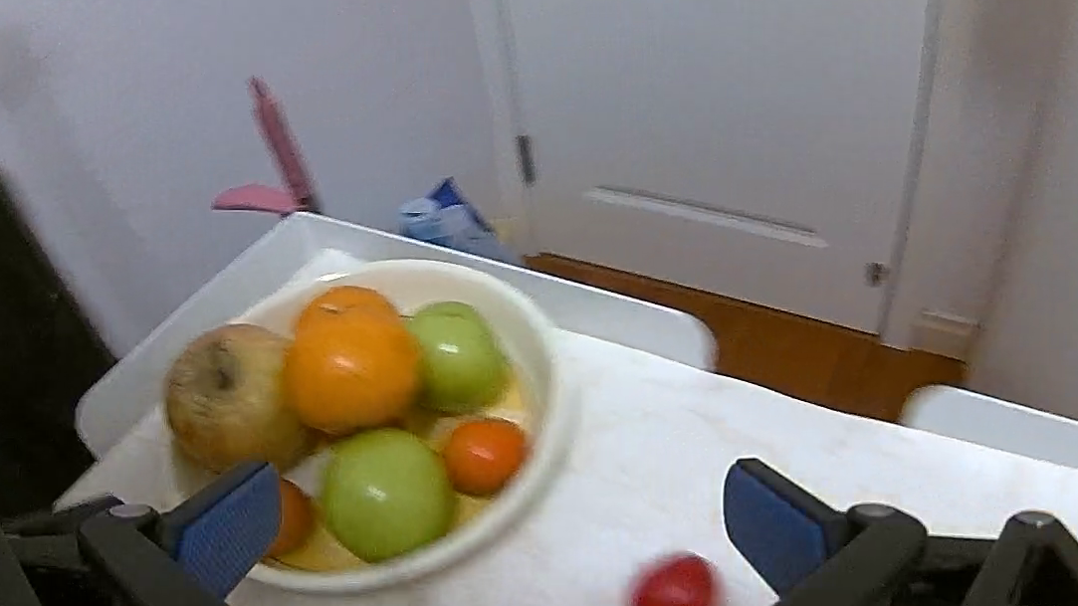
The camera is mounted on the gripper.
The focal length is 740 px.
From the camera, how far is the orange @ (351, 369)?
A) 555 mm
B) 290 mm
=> B
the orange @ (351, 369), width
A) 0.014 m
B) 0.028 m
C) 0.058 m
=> C
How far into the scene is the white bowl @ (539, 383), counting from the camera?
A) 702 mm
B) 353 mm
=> B
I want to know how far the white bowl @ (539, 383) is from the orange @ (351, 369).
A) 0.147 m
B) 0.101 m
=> B
